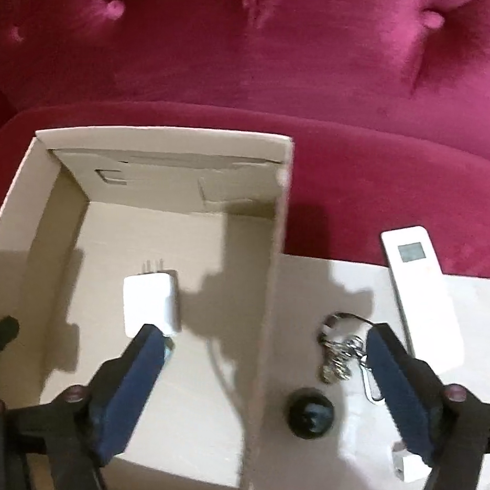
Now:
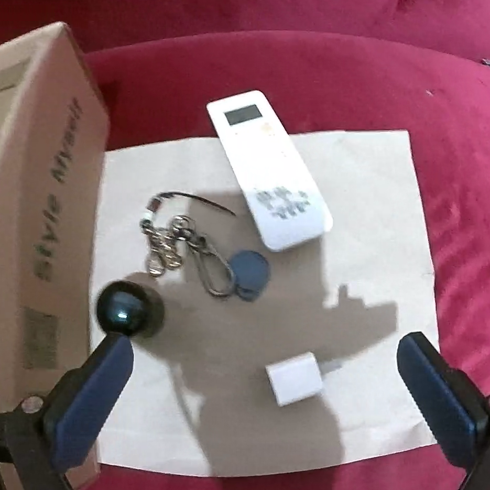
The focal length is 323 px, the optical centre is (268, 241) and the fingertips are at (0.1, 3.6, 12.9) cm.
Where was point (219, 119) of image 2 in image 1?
[392, 252]
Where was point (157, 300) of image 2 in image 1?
[332, 405]
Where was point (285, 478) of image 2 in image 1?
out of view
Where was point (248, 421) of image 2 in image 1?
[374, 489]
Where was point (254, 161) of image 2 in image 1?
[419, 299]
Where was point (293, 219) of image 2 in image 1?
[441, 354]
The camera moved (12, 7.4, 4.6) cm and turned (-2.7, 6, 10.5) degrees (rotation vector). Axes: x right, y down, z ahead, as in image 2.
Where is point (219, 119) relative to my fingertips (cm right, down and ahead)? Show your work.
Match in image 1: (392, 252)
Lens distortion: too large to triangulate
Depth ≈ 23.6 cm
Right of the camera ≈ -3.8 cm
Down from the camera ≈ -9.4 cm
From the fingertips = (right, down, depth) − fingertips = (-3.8, -9.4, 23.6) − (0.1, 3.6, 12.9) = (-3.9, -13.0, 10.7) cm
If I closed now, would that point be between the fingertips? no
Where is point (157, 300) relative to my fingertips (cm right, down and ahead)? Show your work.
Match in image 1: (332, 405)
Lens distortion: too large to triangulate
Depth ≈ 19.8 cm
Right of the camera ≈ -7.2 cm
Down from the camera ≈ 3.8 cm
From the fingertips = (right, down, depth) − fingertips = (-7.2, 3.8, 19.8) − (0.1, 3.6, 12.9) = (-7.3, 0.2, 6.9) cm
If I closed now, would that point be between the fingertips? no
